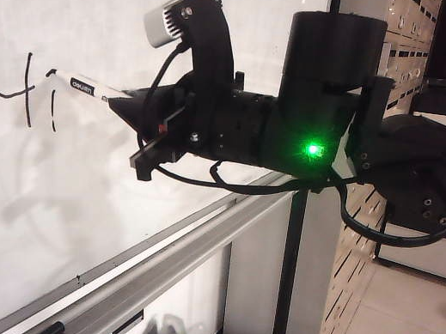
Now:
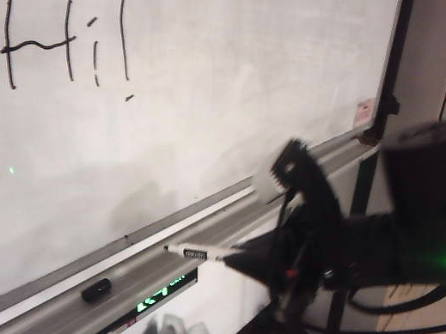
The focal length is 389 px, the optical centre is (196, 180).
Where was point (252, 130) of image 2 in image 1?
[197, 168]
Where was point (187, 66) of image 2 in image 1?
hidden
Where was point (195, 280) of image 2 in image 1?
[141, 318]
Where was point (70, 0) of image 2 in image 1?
[31, 53]
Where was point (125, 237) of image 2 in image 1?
[78, 277]
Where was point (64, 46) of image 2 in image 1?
[24, 95]
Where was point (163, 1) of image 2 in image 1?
[117, 53]
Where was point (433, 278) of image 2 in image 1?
moved
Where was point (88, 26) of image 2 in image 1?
[46, 76]
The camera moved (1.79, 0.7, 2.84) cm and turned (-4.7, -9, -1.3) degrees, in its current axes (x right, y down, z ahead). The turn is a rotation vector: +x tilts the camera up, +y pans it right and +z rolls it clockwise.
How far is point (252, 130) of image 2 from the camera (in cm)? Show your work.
In image 1: (197, 168)
Lens distortion: small
With the camera's turn undone = (197, 168) rotated by (4.7, 9, 1.3) degrees = (260, 136)
Shift in x = 260 - 252 = 8 px, too small to triangulate
Estimated depth ≈ 63.4 cm
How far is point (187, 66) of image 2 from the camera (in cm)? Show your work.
In image 1: hidden, so can't triangulate
Estimated depth ≈ 47.6 cm
